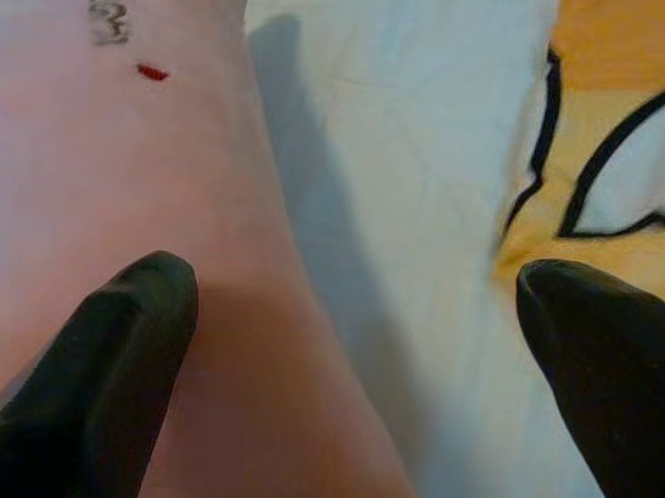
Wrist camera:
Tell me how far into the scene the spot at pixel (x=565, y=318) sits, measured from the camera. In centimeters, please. 8.8 cm
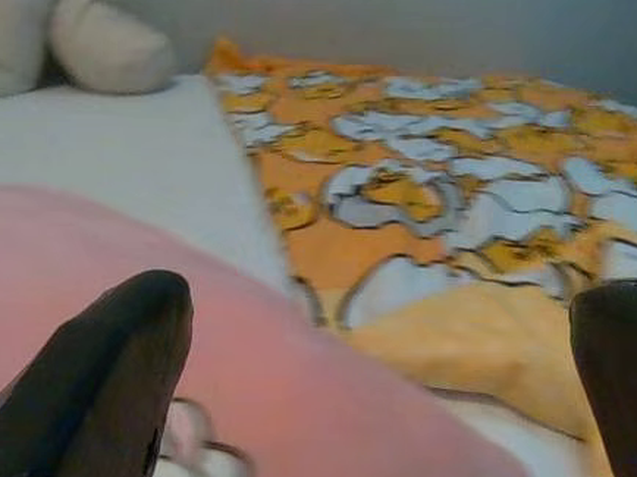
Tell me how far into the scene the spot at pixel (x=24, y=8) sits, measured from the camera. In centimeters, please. 101.5 cm
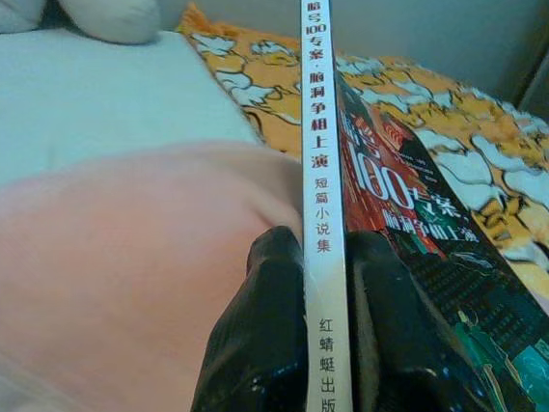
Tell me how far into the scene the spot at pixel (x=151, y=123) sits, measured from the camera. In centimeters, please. 58.0 cm
